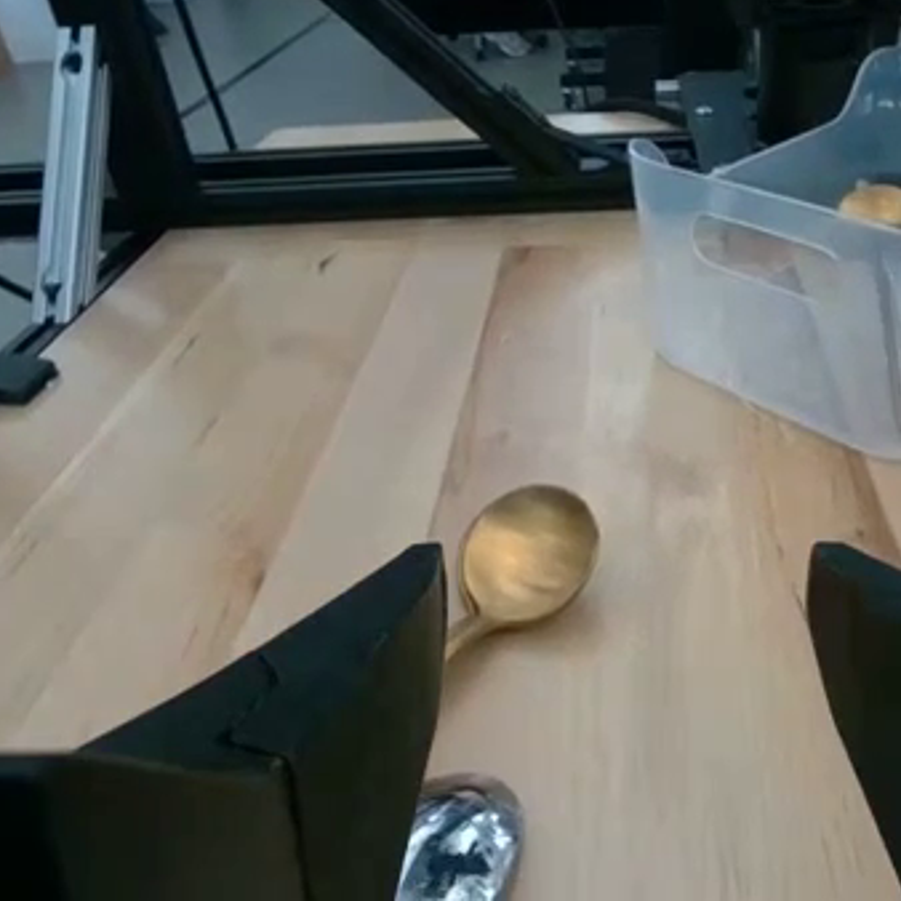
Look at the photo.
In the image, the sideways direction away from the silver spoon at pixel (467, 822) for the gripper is right.
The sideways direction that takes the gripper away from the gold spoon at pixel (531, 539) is right.
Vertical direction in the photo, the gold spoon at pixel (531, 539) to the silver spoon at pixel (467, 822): down.
